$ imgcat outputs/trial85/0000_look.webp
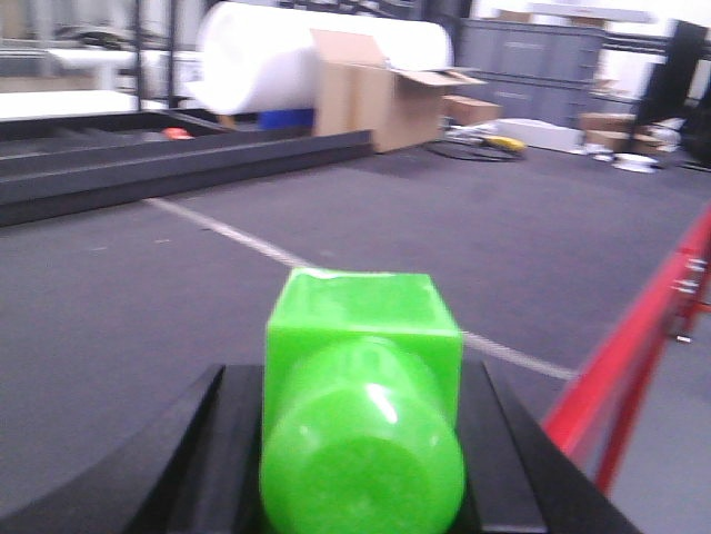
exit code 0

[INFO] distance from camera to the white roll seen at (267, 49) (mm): 1701
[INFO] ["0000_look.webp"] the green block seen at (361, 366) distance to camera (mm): 89
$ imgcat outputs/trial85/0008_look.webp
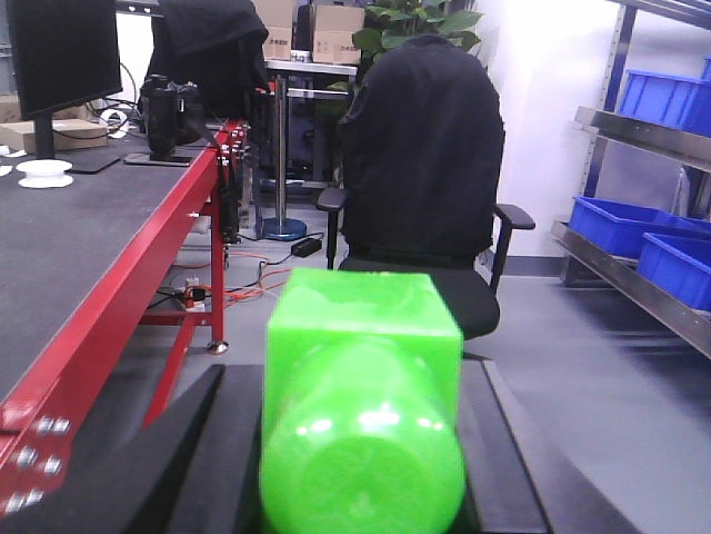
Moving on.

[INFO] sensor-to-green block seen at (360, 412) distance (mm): 76
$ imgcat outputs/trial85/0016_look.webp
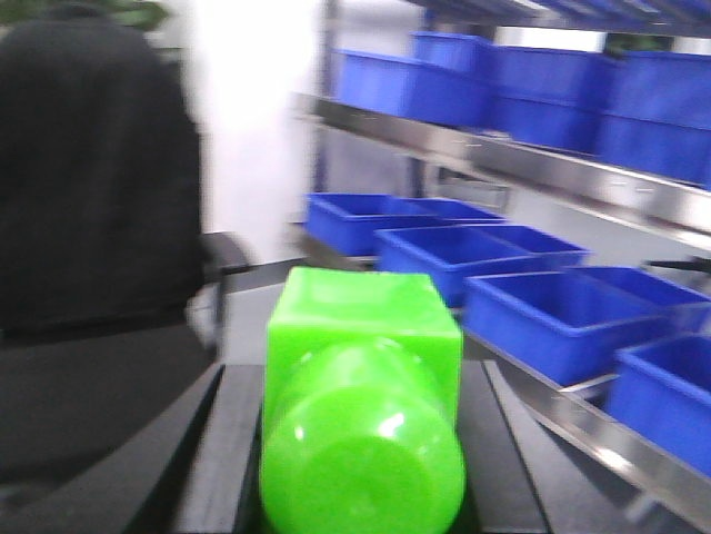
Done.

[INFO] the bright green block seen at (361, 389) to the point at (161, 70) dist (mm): 1429
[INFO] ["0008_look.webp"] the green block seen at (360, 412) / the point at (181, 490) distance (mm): 30
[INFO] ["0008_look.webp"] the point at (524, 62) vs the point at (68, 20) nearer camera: point at (68, 20)
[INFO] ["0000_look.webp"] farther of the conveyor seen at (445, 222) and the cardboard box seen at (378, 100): cardboard box
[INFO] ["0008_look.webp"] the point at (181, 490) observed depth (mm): 82
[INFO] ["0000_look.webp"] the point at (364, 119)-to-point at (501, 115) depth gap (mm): 830
